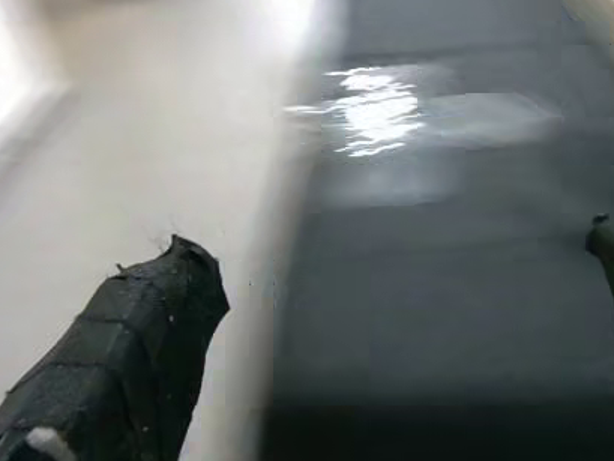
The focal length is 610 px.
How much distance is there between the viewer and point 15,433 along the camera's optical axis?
0.204ft

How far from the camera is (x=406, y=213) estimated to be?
28.1 cm

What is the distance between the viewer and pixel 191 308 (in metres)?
0.093

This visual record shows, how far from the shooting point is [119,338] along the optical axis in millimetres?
74

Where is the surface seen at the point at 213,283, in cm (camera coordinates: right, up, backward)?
(-1.5, -0.9, -10.2)

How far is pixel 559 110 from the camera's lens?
322 millimetres

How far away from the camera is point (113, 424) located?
0.071 meters

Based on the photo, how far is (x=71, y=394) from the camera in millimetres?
67

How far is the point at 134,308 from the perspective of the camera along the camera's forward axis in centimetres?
7.9

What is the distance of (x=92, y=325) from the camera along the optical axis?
0.249ft
